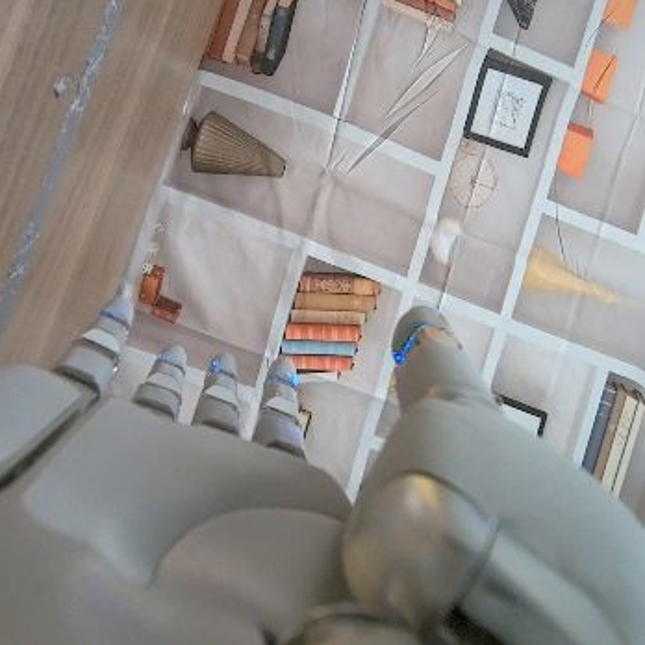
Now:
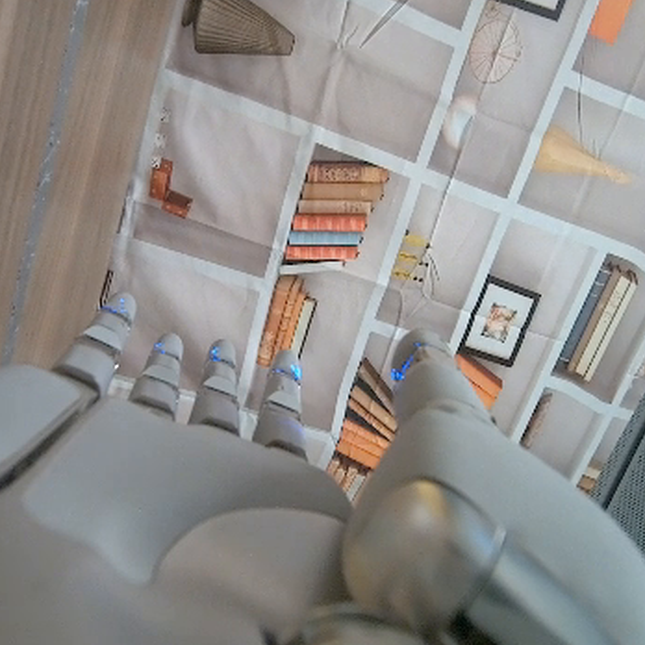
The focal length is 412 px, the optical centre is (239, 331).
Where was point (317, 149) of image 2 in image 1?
[310, 261]
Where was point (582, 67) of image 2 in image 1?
[556, 197]
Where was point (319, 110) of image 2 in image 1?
[310, 225]
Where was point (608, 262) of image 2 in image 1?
[612, 380]
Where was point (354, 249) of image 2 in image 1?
[349, 360]
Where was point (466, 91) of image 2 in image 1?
[450, 214]
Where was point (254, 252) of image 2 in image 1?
[245, 360]
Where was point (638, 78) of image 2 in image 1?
[609, 208]
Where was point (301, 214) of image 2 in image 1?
[293, 322]
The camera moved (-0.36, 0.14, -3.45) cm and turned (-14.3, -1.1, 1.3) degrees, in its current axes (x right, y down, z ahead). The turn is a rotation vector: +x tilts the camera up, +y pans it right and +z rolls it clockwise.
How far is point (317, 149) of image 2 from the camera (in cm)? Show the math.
Match in image 1: (310, 261)
Lens distortion: small, but non-square pixels can throw off triangulation
Depth by eye ≈ 53.1 cm
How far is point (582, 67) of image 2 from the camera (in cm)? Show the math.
Match in image 1: (556, 197)
Lens distortion: small, but non-square pixels can throw off triangulation
Depth by eye ≈ 52.7 cm
